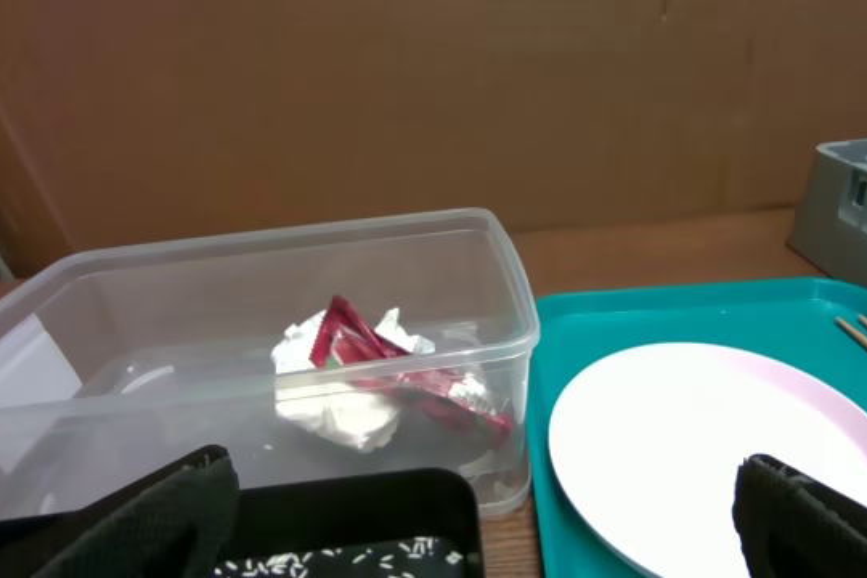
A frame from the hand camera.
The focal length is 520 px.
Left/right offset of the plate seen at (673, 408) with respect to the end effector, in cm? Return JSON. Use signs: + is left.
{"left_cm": -12.0}
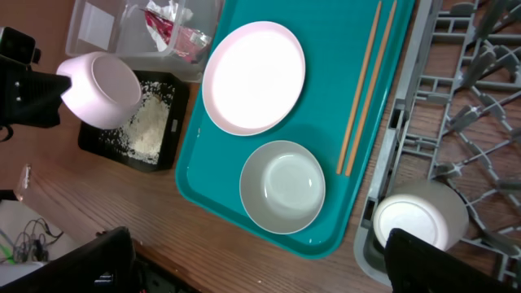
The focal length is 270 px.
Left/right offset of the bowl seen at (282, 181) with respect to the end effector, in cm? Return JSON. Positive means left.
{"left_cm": -3.5}
